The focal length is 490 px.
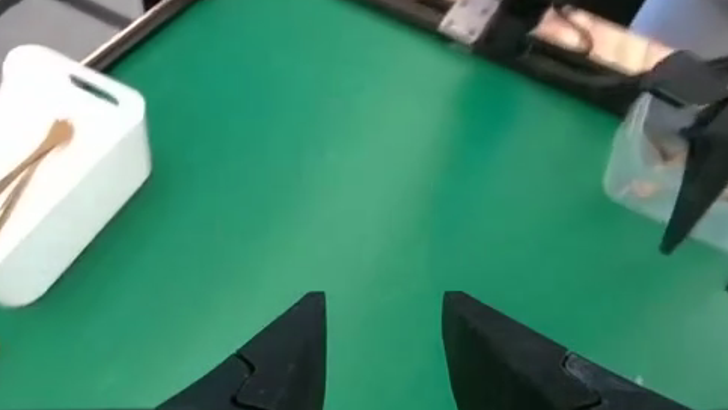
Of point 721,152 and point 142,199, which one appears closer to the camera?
point 721,152

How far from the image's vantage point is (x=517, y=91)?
2.047ft

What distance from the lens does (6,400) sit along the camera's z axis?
34.1 cm

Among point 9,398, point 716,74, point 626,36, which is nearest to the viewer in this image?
point 716,74

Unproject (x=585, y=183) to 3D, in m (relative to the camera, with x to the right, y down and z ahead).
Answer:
(0.245, -0.024, 0.555)

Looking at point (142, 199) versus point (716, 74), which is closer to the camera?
point (716, 74)

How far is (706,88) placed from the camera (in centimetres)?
28.4

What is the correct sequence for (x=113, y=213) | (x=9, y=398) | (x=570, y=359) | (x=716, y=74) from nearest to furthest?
(x=570, y=359), (x=716, y=74), (x=9, y=398), (x=113, y=213)

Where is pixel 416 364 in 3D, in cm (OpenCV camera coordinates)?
(4.4, 13.5, 40.9)

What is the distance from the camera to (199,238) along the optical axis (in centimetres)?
44.1

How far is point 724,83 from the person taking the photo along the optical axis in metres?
0.281

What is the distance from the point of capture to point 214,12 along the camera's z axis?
2.024 ft

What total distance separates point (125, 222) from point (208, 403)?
429 millimetres

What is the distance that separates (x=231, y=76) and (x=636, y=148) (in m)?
0.446

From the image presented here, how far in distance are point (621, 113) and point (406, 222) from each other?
329 millimetres

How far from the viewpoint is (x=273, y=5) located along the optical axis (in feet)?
2.109

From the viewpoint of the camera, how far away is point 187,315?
39.9 centimetres

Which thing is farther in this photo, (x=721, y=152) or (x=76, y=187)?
(x=76, y=187)

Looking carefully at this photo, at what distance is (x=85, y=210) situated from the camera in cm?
38.7

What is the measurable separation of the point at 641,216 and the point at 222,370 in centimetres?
57.1

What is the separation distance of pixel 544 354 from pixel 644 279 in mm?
492

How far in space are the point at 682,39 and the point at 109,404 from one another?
2.599 m

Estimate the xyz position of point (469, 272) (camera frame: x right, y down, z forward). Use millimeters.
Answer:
(100, 64, 467)
